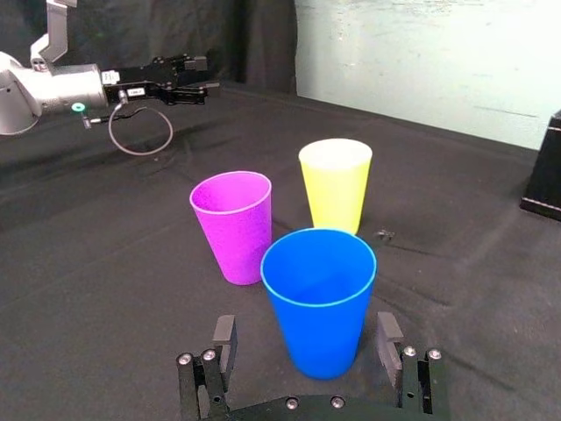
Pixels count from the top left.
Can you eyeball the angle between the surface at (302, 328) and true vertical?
8 deg

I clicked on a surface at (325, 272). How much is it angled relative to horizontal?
84 deg

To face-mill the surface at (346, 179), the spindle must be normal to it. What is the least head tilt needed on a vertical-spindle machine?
83 deg

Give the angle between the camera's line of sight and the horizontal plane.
34 deg

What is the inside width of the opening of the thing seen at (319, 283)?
6.2 cm

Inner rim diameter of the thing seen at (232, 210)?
5.9 cm

